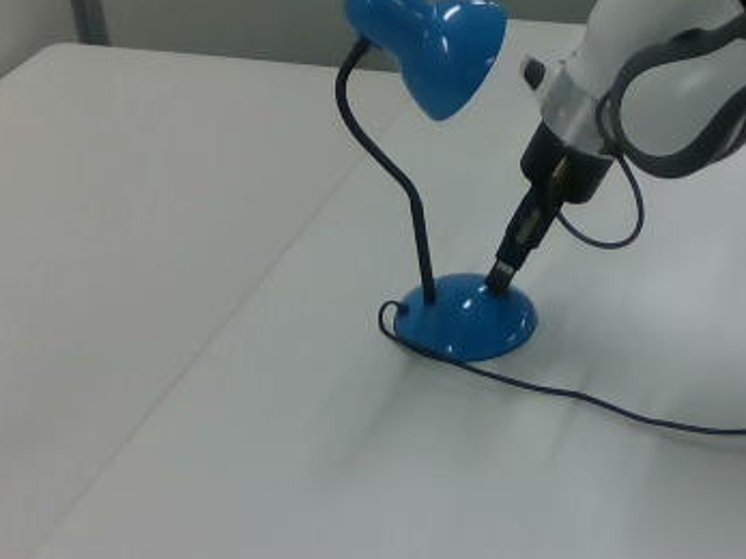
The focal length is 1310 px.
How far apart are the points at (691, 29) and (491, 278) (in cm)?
30.6
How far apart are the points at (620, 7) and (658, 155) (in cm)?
14.9
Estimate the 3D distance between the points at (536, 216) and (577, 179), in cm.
5.1
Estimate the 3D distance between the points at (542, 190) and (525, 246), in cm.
5.1
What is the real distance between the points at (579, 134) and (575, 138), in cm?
0.6
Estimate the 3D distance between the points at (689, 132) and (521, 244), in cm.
23.1
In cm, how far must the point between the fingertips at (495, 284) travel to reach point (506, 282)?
1.7
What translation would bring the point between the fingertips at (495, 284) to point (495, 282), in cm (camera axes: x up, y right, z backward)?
0.1, -0.1, 1.7
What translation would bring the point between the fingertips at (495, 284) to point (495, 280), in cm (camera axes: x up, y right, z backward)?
0.3, -0.1, 1.7
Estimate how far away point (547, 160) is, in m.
1.146
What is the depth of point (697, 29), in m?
1.052
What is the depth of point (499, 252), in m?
1.200
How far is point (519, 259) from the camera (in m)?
1.190
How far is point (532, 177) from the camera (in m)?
1.161
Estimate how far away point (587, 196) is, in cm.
116.8
